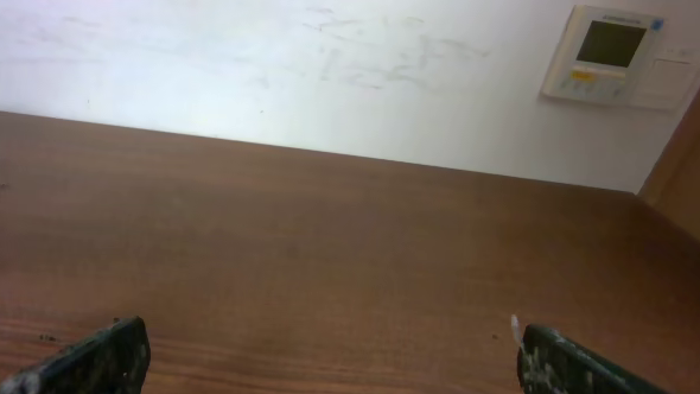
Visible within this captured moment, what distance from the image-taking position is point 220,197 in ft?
1.50

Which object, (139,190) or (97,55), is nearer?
(139,190)

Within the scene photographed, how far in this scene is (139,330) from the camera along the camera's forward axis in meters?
0.09

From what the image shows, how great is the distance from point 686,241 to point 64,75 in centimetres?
92.3

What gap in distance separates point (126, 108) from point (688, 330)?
75.2cm

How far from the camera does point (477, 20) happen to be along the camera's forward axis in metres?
0.54

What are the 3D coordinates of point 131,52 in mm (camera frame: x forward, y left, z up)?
(543, 317, 208)

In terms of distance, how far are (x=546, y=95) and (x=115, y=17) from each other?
2.070 ft

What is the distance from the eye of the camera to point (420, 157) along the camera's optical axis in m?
0.63

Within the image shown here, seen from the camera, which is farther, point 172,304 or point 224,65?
point 224,65

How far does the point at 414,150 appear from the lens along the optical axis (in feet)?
2.06

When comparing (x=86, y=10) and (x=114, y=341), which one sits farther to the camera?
(x=86, y=10)

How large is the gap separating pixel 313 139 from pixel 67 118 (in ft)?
1.28

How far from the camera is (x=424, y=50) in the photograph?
0.56 meters

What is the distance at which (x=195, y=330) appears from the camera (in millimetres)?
288

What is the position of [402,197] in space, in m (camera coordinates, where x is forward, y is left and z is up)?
(0.529, -0.072, -0.001)

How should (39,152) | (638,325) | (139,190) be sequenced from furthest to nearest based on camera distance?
(39,152) > (139,190) > (638,325)

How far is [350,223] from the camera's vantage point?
0.45 m

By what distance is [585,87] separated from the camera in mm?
571

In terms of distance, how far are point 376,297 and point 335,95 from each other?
0.34 meters

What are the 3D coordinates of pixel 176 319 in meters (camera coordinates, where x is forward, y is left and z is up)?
(0.294, 0.136, -0.096)

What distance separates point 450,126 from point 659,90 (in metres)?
0.30

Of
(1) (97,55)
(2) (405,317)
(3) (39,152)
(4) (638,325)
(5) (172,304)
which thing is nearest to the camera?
(5) (172,304)
